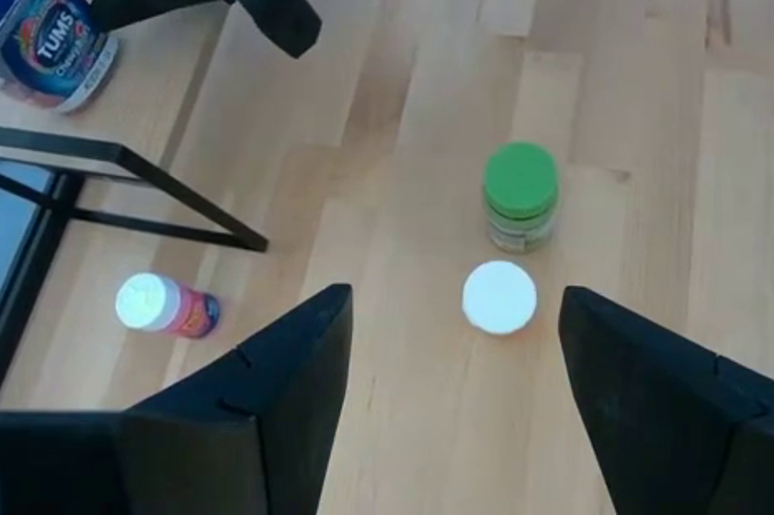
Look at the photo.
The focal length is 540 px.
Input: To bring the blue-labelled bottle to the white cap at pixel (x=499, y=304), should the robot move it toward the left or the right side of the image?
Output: right
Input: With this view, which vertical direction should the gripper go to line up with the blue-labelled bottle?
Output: up
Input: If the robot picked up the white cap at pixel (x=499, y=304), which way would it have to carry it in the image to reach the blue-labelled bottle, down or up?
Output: up
